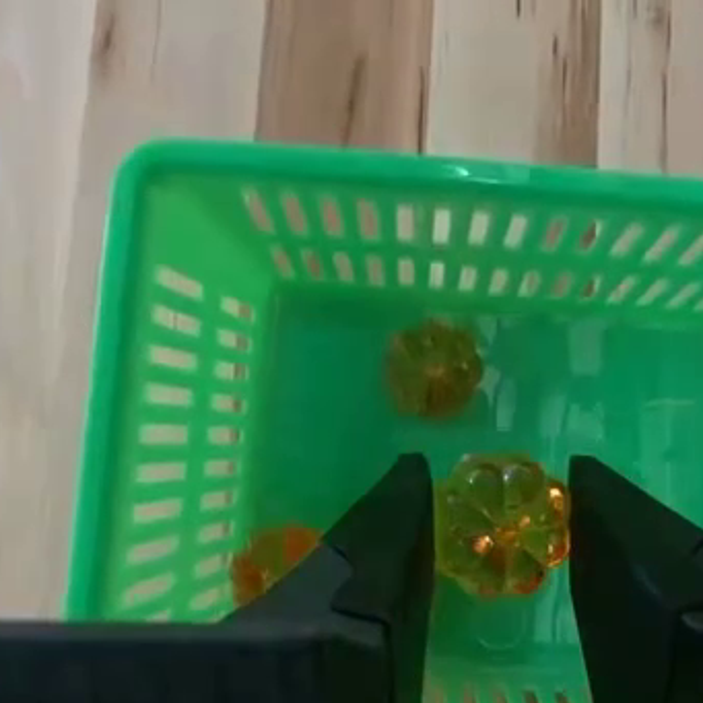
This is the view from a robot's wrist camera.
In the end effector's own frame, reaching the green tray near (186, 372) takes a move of 6 cm to the left, 1 cm up and 2 cm forward.
